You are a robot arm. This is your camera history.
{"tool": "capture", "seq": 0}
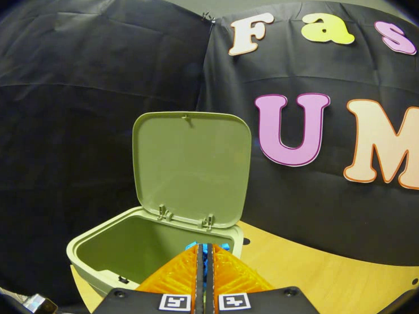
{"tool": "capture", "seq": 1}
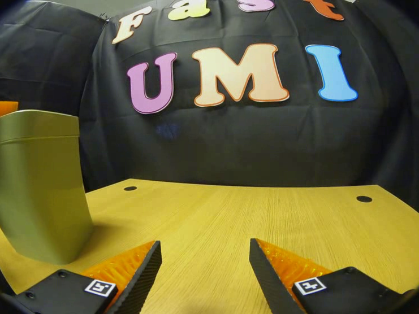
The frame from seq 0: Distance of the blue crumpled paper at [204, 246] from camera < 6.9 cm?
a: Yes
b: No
b
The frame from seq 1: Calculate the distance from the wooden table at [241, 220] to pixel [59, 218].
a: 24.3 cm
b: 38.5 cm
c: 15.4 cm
b
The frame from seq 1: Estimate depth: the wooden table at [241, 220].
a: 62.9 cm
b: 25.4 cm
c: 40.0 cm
c
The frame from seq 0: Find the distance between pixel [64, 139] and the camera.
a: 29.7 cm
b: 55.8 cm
b
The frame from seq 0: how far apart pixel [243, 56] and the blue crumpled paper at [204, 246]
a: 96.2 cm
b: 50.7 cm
a
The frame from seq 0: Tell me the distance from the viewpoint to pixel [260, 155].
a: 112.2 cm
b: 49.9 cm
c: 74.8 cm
c
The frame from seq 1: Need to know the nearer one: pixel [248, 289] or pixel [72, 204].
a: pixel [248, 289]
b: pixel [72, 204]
a
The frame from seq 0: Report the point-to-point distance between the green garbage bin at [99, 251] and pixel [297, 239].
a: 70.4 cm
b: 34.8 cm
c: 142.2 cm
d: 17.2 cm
a
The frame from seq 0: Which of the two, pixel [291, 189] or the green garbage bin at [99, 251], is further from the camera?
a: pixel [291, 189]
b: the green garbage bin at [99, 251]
a
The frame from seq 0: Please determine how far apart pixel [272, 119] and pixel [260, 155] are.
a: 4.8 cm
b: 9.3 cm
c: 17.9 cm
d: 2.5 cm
c
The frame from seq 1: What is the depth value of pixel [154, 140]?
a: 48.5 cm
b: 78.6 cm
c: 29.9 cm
b
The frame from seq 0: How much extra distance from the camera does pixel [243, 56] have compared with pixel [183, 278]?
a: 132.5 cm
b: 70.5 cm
b
